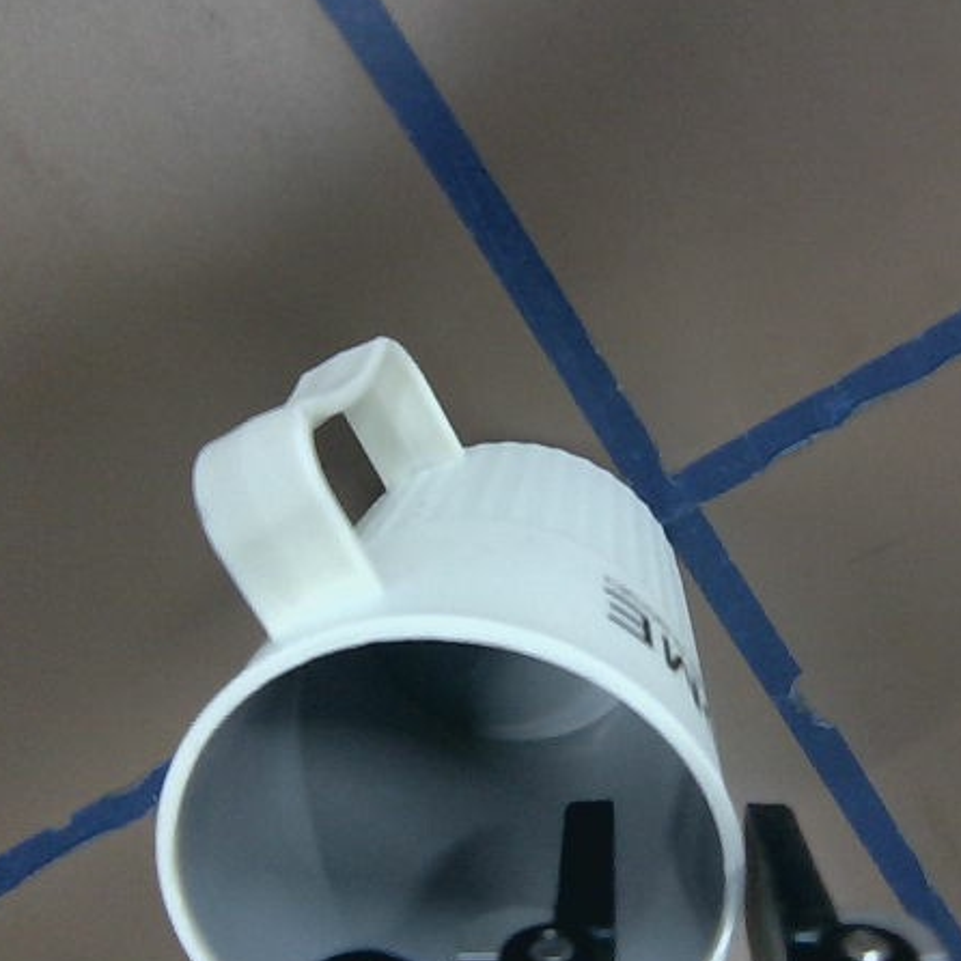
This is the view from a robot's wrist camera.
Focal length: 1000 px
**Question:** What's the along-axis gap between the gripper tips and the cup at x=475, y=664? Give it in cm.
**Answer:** 7.6 centimetres

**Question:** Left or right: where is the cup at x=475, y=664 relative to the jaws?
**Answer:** left

